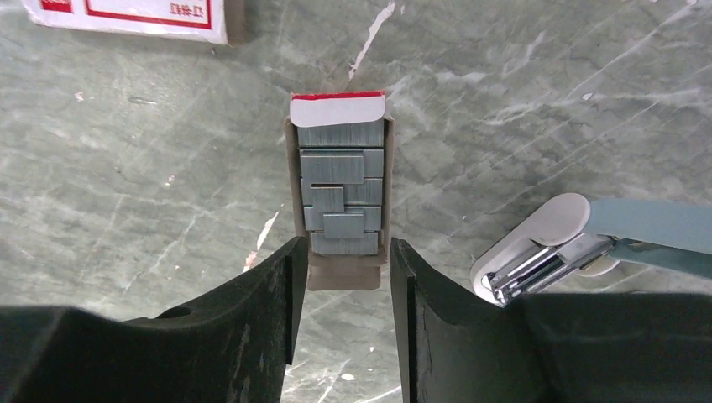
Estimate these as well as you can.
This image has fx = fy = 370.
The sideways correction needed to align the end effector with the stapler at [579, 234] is 0.092m right.
